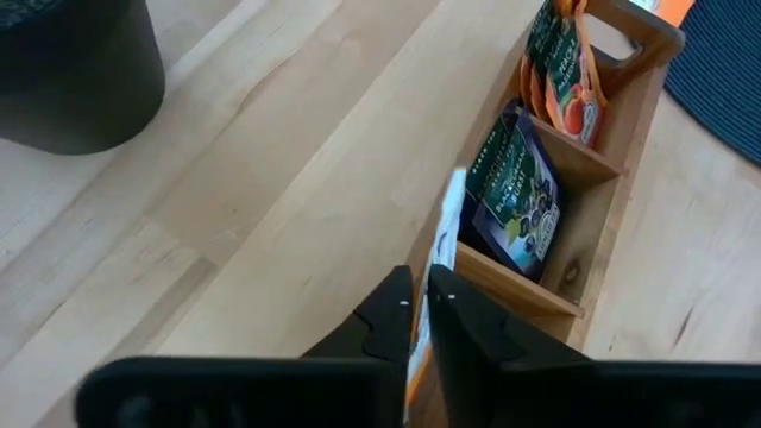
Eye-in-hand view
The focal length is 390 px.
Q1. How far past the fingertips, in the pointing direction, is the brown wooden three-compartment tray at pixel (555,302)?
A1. About 1.9 inches

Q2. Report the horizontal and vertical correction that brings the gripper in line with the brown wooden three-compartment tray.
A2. 2.5 inches right, then 1.4 inches down

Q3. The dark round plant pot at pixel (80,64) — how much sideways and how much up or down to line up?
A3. 4.7 inches left, then 2.4 inches up

